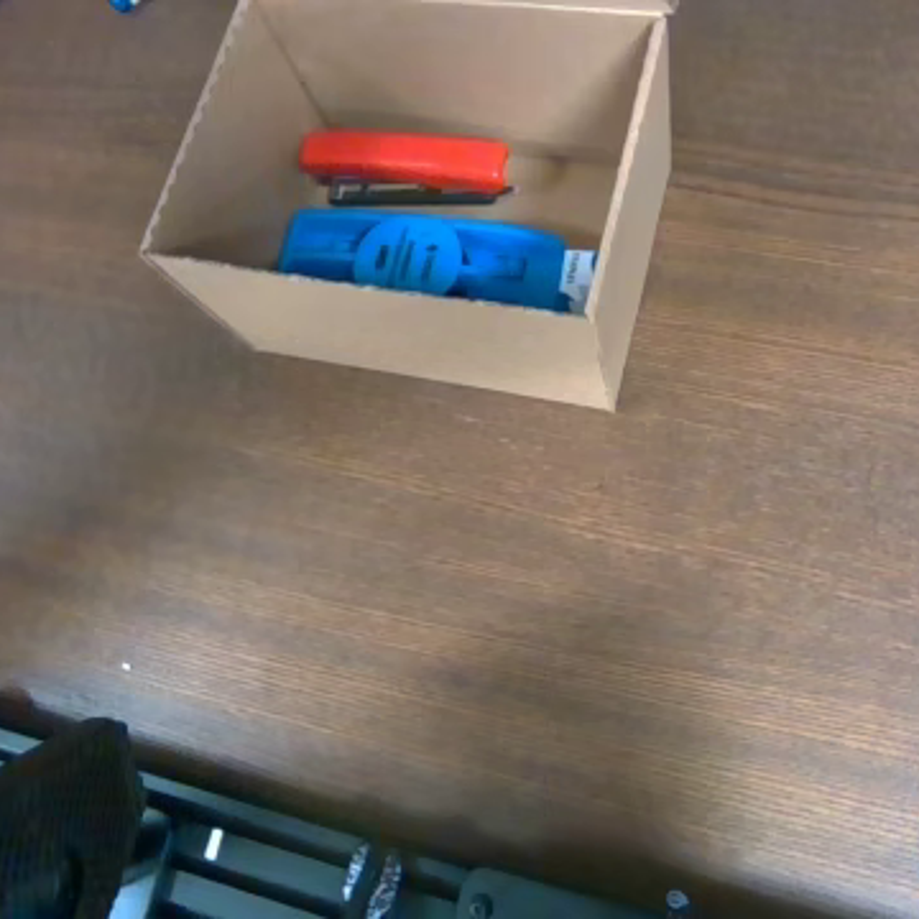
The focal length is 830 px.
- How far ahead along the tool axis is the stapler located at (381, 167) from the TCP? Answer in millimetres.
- 354 millimetres
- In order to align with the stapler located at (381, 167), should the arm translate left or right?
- left
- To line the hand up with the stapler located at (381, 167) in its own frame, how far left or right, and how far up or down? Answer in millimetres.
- 78 millimetres left, 32 millimetres up
